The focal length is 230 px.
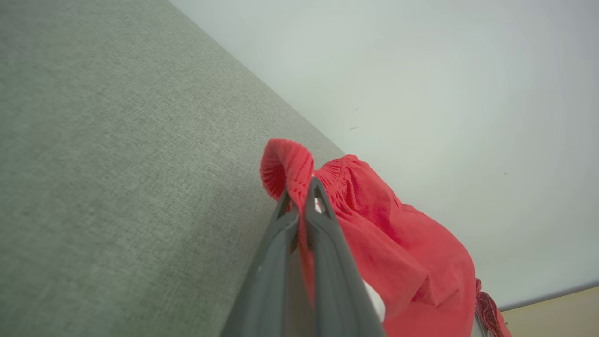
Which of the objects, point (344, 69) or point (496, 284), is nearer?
point (344, 69)

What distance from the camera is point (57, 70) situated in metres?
0.128

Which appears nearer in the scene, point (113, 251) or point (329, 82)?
point (113, 251)

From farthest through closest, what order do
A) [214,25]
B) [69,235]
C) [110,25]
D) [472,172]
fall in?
1. [472,172]
2. [214,25]
3. [110,25]
4. [69,235]

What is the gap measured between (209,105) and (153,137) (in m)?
0.071

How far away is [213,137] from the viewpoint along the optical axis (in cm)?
18.6

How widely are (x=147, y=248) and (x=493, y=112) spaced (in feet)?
2.124

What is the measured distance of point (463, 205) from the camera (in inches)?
25.70

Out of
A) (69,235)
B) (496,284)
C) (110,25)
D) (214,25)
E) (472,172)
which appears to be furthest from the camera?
(496,284)

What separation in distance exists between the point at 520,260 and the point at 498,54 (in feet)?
2.585

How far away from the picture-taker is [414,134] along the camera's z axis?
53.0cm

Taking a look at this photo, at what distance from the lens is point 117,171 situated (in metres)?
0.124

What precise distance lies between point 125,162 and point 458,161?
0.670 m

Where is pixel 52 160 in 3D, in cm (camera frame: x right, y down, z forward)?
(-12.4, -0.9, 10.6)

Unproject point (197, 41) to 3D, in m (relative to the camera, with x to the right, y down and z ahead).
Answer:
(-0.121, -0.162, 0.260)

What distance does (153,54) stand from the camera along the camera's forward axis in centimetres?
19.3

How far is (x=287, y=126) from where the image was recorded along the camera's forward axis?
29.1 centimetres

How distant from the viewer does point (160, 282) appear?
11.3 cm

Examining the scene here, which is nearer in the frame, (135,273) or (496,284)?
(135,273)

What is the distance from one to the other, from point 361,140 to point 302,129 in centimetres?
27.3

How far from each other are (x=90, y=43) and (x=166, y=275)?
0.175m

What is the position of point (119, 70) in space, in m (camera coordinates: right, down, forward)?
(-0.133, -0.079, 0.159)

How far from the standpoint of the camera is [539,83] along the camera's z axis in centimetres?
42.7
